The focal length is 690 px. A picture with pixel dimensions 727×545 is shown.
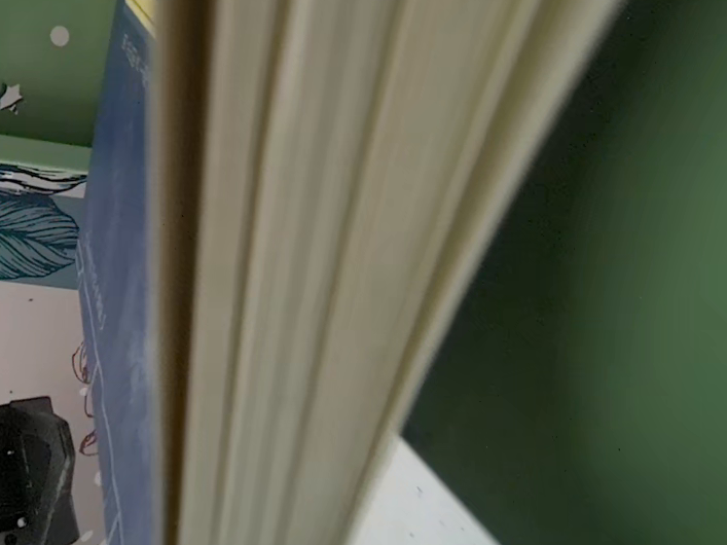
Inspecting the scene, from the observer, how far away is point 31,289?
1.962ft

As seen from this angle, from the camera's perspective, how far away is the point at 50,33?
20.6 cm

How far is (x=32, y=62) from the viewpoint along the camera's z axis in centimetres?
20.6

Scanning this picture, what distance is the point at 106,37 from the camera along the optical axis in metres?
0.214
